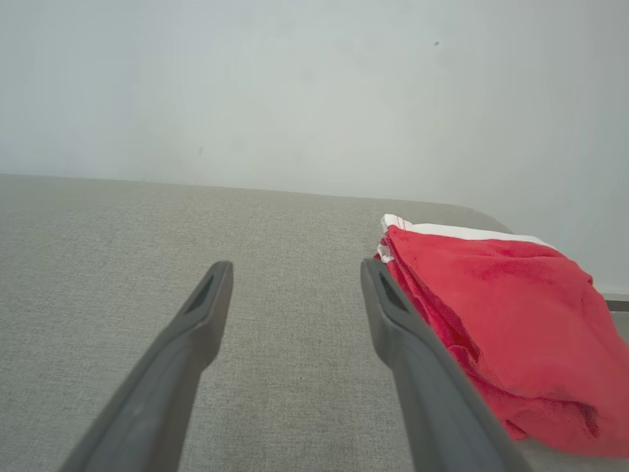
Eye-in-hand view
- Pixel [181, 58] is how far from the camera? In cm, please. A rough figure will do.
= 53
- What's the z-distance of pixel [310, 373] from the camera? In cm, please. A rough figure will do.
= 22
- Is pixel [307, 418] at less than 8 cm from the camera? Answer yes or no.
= No.
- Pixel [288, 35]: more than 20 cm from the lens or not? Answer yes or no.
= Yes.
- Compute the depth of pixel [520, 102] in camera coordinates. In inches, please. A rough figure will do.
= 22
